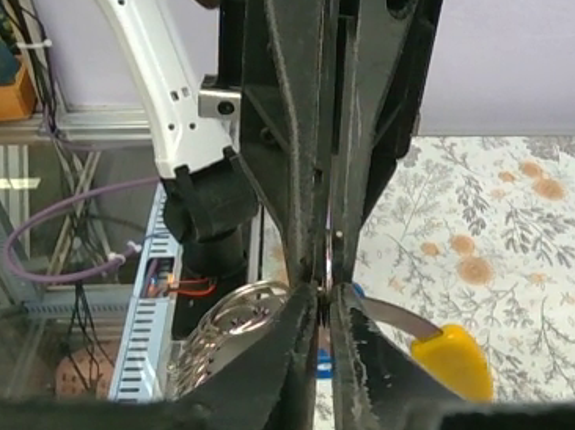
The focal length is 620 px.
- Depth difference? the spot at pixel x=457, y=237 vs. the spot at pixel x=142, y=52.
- 17.6 centimeters
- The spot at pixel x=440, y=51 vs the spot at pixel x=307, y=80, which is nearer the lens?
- the spot at pixel x=307, y=80
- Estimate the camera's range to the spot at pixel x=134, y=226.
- 73.0 centimeters
